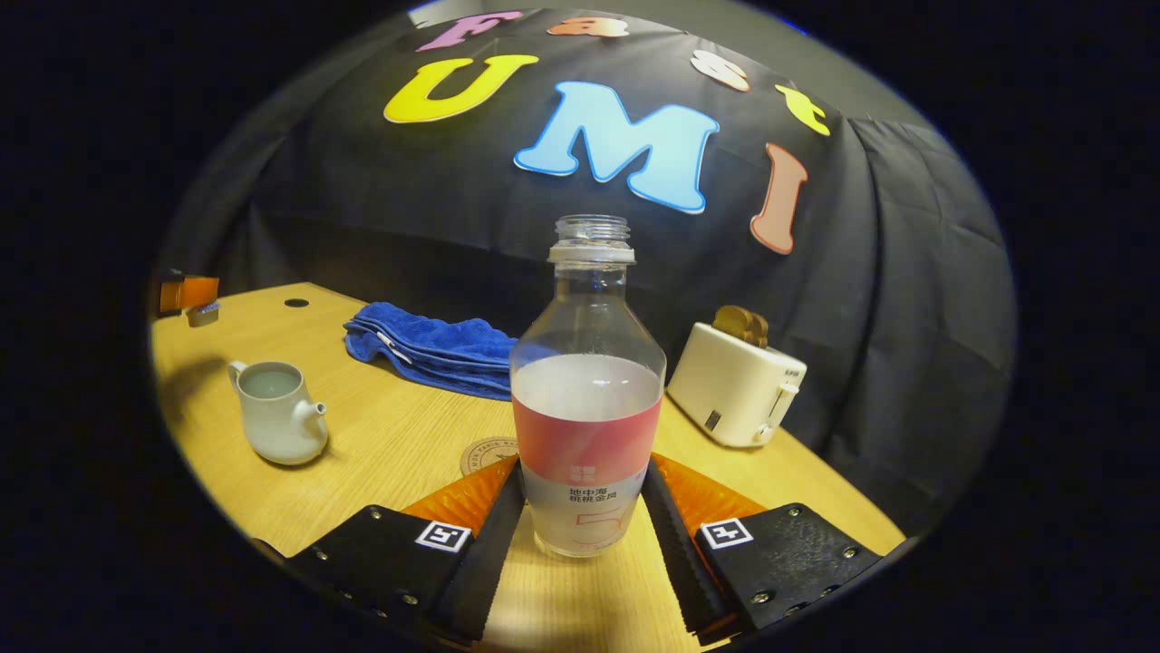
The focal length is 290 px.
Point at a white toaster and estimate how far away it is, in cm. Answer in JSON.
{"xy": [735, 384], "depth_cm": 33.0}
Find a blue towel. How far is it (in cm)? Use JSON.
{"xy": [445, 355], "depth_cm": 32.1}
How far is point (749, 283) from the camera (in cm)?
48.6
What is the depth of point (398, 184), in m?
0.400
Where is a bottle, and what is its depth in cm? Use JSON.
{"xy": [585, 355], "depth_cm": 8.9}
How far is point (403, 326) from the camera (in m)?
0.359
